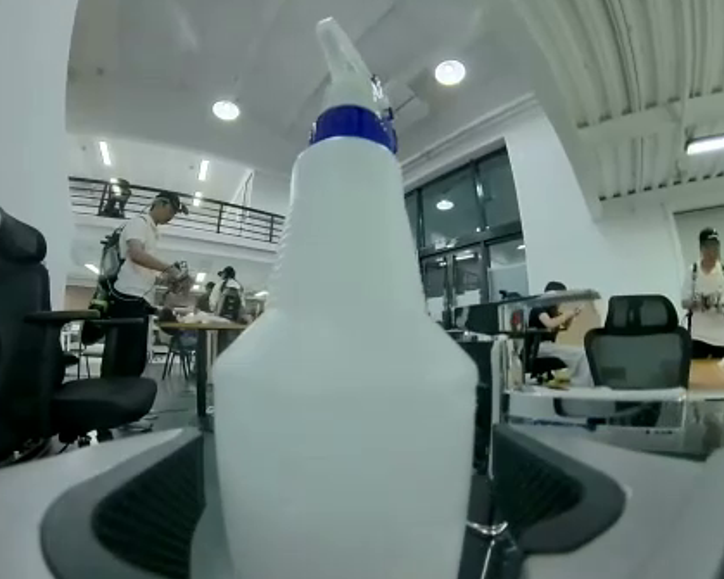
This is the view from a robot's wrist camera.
Prompt: How far is the spot at pixel (184, 343) to the spot at pixel (260, 144)? Give it in meters.
Response: 4.93

Prompt: Determine whether the spot at pixel (495, 227) or the spot at pixel (595, 220) is closer to the camera.
Response: spot at pixel (595, 220)

Prompt: In this picture, how far from the camera is the spot at pixel (569, 158)? Give it in meters.
Response: 2.00

